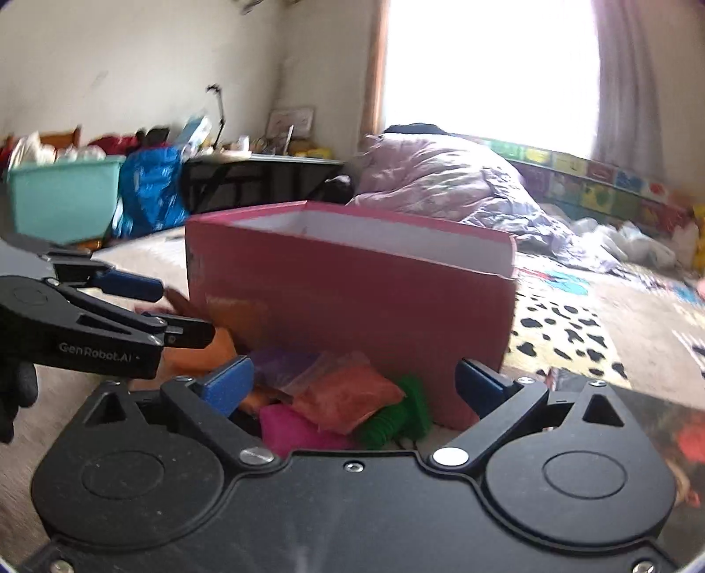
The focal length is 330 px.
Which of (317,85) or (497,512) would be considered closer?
(497,512)

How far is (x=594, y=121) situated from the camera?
3.796ft

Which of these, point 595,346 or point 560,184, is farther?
point 560,184

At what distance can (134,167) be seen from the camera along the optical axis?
3.254 feet

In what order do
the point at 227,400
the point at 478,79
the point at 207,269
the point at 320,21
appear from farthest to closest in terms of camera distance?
the point at 320,21 → the point at 478,79 → the point at 207,269 → the point at 227,400

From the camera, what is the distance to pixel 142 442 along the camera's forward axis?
5.2cm

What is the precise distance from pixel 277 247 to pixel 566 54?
195.2 cm

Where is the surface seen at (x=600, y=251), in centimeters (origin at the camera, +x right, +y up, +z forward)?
(75.4, 10.0, 79.9)

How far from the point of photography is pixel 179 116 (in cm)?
148.2

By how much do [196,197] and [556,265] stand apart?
1516 mm

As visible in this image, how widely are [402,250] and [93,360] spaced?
0.343 metres

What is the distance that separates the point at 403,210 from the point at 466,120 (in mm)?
868

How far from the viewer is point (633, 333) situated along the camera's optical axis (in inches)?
13.98

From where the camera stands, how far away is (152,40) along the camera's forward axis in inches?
44.45

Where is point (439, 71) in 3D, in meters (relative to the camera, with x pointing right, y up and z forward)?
(0.494, 1.249, 1.583)

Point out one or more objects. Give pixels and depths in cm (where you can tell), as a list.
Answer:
- reddish-orange packet (348, 397): 15.8 cm
- black-topped box lid (673, 419)
- magenta packet (287, 428): 17.4 cm

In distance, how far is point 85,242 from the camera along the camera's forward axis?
89.1cm

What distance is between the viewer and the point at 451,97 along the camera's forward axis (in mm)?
1596
